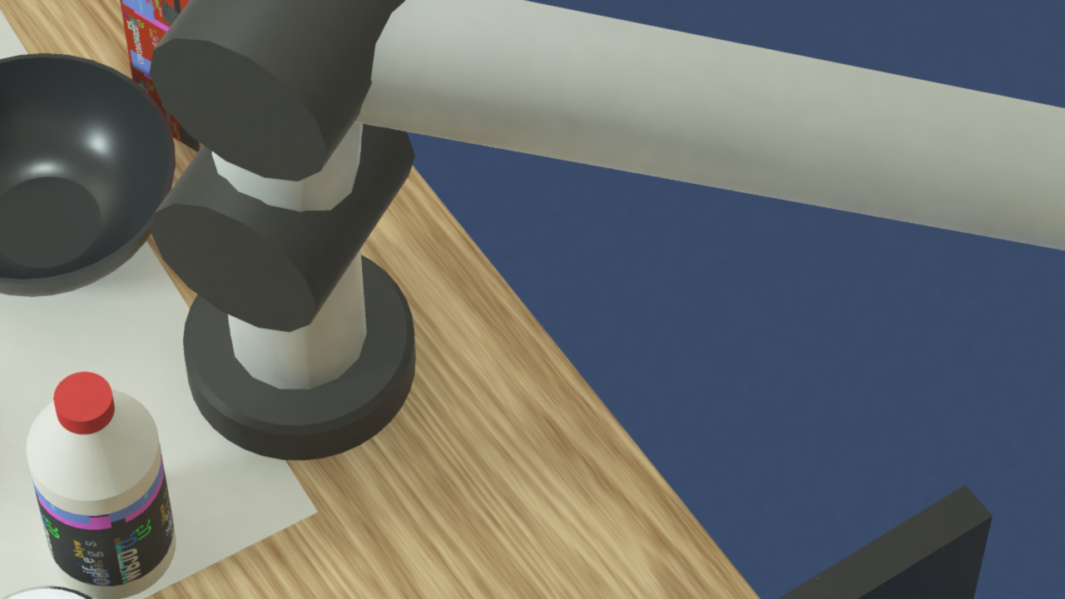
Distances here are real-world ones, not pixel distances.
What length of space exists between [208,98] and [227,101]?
0.012m

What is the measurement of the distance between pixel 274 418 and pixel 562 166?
1270mm

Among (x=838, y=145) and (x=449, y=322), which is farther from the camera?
(x=449, y=322)

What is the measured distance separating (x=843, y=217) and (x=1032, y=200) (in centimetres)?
129.6

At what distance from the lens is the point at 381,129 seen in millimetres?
1789

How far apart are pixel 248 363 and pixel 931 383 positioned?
122.0cm

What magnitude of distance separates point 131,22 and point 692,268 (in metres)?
1.178

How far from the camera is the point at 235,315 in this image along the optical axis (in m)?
1.817

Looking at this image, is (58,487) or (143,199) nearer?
(58,487)

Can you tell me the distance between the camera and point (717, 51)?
174.1 centimetres

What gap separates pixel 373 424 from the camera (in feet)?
6.252

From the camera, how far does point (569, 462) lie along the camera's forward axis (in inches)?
75.25

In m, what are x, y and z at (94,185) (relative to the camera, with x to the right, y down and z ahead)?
(-0.256, -0.067, 2.008)

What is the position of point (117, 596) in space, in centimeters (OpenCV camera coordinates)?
(-22.4, 16.0, 186.0)

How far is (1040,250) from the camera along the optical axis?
3.080m

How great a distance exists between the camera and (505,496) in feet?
6.231

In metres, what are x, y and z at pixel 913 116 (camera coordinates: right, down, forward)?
(0.196, -0.095, 1.773)

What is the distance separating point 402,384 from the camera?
1.910 m

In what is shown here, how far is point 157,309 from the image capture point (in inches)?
77.43

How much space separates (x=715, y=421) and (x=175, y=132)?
1.044 metres
